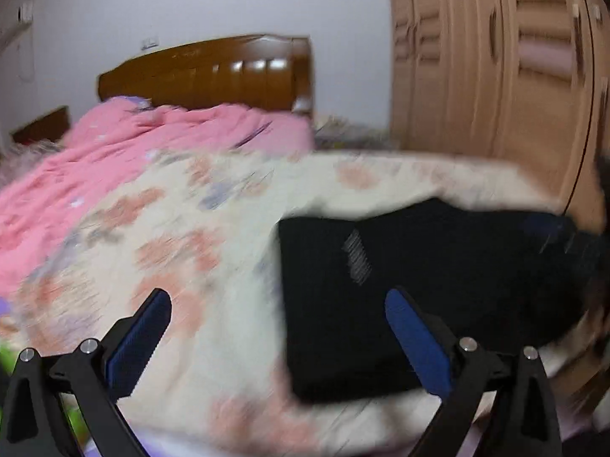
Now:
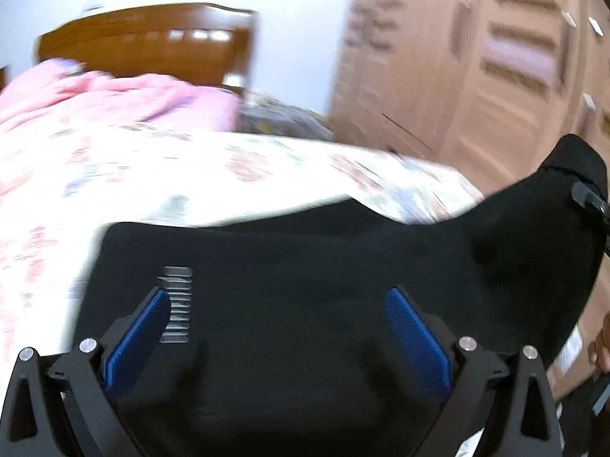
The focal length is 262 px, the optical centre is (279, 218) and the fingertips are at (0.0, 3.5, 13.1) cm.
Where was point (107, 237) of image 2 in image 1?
[281, 231]
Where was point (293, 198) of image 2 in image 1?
[397, 197]
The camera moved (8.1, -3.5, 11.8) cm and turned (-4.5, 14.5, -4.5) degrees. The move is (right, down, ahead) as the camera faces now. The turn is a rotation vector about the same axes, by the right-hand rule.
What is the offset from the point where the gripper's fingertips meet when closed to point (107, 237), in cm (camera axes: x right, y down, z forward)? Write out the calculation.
Match in image 1: (281, 231)
Lens distortion: too large to triangulate
Depth by eye ≈ 19.8 cm
Right of the camera ≈ -15.5 cm
Down from the camera ≈ 1.7 cm
Offset = (right, down, depth) - fingertips = (-15.5, 1.7, 19.8) - (0.0, 3.5, 13.1) = (-15.5, -1.8, 6.7) cm
Between the fingers? no
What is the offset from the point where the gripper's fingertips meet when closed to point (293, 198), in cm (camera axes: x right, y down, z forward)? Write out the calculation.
Match in image 1: (397, 197)
Lens distortion: too large to triangulate
Depth by eye ≈ 35.9 cm
Right of the camera = (x - centre x) · depth / focal length = (293 - 279) · 35.9 / 262 = 1.9 cm
Down from the camera = (y - centre y) · depth / focal length = (198 - 218) · 35.9 / 262 = -2.7 cm
Offset = (right, down, depth) - fingertips = (1.9, -2.7, 35.9) - (0.0, 3.5, 13.1) = (1.9, -6.2, 22.8) cm
Between the fingers? no
